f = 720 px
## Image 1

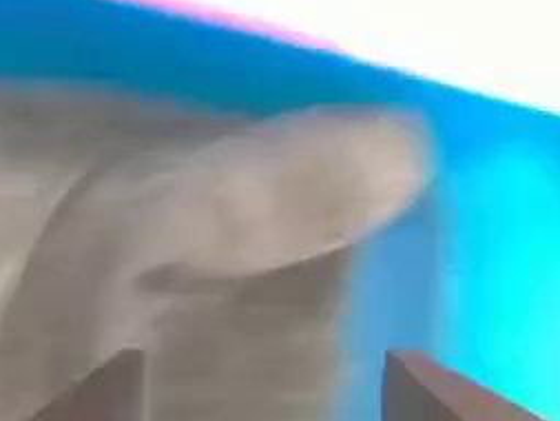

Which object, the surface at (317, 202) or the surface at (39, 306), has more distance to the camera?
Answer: The surface at (317, 202)
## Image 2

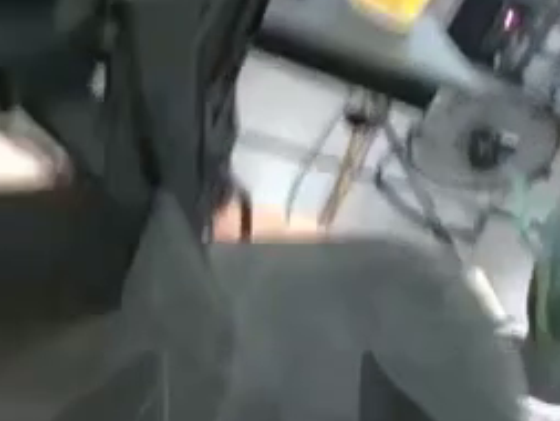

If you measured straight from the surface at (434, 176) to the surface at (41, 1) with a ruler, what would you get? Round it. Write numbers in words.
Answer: One hundred twenty inches
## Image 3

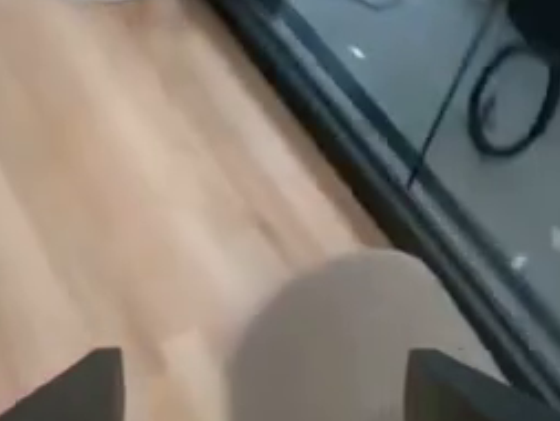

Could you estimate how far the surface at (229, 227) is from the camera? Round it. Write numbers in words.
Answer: Fifteen inches
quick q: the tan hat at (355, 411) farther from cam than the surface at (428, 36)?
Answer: No
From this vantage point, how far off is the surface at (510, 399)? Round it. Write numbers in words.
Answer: Three inches
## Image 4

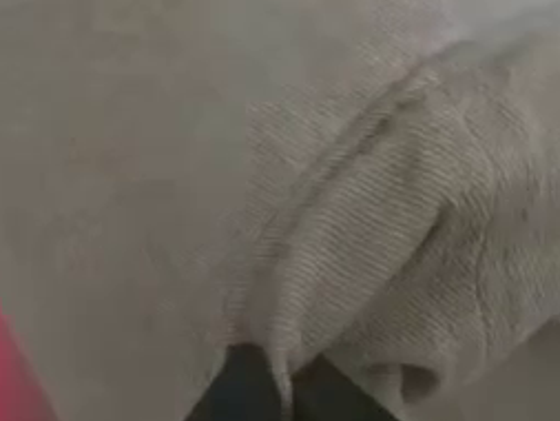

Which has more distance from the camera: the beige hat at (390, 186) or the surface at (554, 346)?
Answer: The surface at (554, 346)
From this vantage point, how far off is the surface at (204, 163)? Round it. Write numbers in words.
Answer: Five inches
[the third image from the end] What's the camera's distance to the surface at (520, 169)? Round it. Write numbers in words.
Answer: One hundred twenty inches
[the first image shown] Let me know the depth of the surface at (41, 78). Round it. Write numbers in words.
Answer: Eight inches
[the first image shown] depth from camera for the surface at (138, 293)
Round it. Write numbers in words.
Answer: Eight inches
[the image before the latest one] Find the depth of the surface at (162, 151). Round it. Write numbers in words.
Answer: Sixteen inches
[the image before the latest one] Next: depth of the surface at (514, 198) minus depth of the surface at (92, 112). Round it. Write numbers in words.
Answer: Sixty-eight inches
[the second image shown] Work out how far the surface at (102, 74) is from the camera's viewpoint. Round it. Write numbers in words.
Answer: Seven inches
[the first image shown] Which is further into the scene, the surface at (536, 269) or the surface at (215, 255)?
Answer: The surface at (536, 269)
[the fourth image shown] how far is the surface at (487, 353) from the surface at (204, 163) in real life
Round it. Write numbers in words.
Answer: Two inches
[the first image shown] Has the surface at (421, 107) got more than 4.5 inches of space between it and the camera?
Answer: Yes
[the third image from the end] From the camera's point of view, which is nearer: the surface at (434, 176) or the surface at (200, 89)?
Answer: The surface at (200, 89)
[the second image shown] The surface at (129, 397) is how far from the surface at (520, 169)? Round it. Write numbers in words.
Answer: One hundred twenty-three inches
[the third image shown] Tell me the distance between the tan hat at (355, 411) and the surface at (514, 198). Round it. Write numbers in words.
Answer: Seventy-six inches
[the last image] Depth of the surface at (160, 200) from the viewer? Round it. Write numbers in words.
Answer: Five inches
